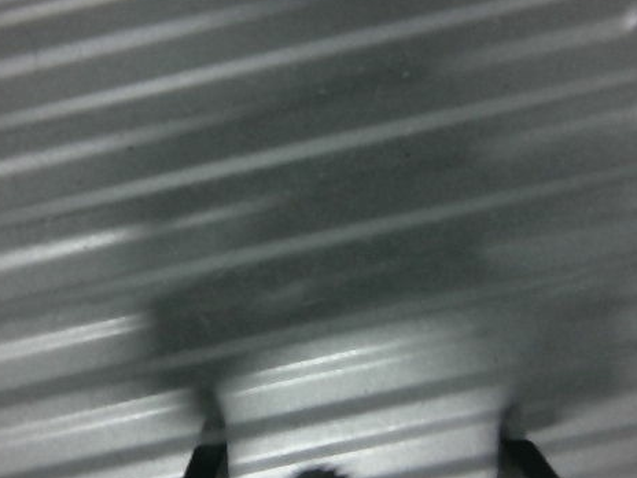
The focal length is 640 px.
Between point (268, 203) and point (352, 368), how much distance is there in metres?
0.04

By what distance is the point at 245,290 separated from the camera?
0.476 ft

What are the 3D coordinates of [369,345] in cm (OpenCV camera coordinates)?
(1.2, 2.5, 14.8)

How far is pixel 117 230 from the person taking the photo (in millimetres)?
143

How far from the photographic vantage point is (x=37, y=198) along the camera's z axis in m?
0.14

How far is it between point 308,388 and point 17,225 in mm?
75

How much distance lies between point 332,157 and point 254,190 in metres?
0.02

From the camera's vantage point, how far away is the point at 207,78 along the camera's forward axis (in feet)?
0.45

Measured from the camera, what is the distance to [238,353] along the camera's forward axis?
0.15 m

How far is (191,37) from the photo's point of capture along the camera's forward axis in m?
0.14

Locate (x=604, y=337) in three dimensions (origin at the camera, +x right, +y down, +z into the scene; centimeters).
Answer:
(6.6, 2.3, 14.8)

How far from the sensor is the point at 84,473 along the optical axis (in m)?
0.15

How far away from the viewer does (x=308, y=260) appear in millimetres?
144

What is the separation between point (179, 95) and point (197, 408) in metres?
0.07

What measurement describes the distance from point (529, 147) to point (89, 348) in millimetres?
109

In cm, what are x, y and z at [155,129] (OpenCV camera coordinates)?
(-3.6, -2.4, 14.0)

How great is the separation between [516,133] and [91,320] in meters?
0.10

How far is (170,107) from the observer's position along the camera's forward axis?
13.9 cm
